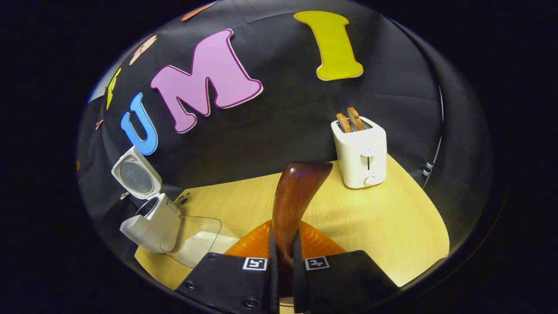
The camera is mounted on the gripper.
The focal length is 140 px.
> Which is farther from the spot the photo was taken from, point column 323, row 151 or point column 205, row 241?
Point column 323, row 151.
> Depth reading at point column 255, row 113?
Roughly 38.5 centimetres.
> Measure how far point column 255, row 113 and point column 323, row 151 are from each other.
Roughly 28.2 centimetres.
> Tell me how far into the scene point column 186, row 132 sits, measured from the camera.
Roughly 41.6 centimetres.
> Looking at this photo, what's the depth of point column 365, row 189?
Roughly 30.6 centimetres.
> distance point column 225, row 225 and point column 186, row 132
Roughly 39.0 centimetres.
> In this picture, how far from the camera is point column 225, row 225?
Roughly 38.3 centimetres.
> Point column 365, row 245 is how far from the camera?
Roughly 17.9 centimetres.
